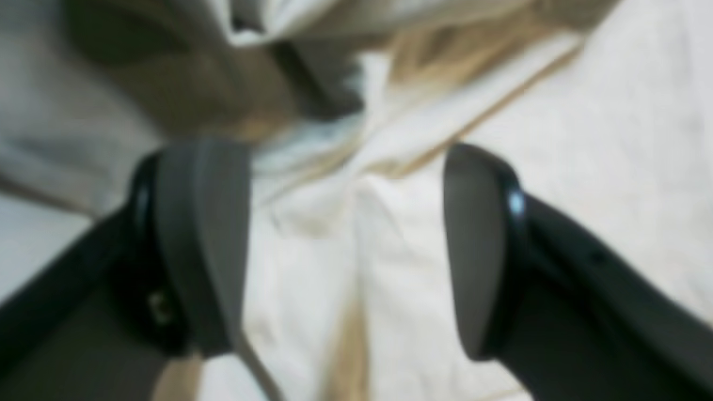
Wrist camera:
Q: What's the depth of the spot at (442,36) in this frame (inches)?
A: 6.1 inches
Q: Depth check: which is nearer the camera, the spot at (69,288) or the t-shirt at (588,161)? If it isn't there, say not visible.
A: The spot at (69,288)
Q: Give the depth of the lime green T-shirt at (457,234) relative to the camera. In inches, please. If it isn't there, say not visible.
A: not visible
